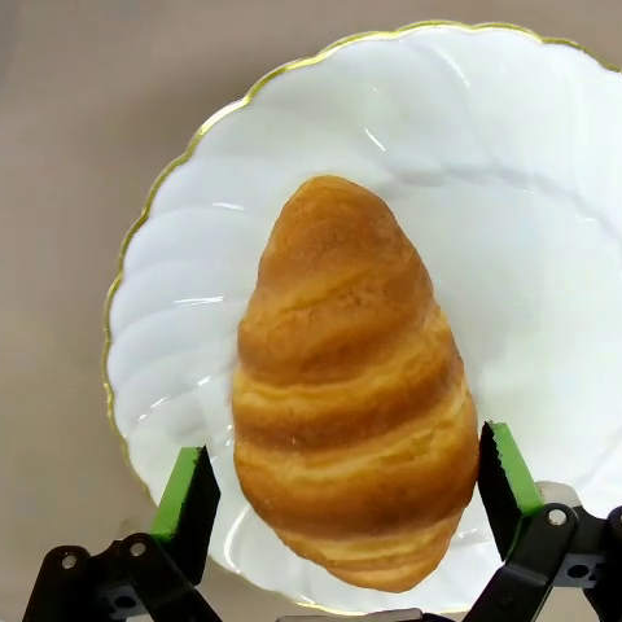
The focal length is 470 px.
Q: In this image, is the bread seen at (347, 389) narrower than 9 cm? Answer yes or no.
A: yes
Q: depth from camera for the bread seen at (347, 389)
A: ~10.6 cm
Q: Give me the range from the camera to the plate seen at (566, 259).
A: ~12.5 cm
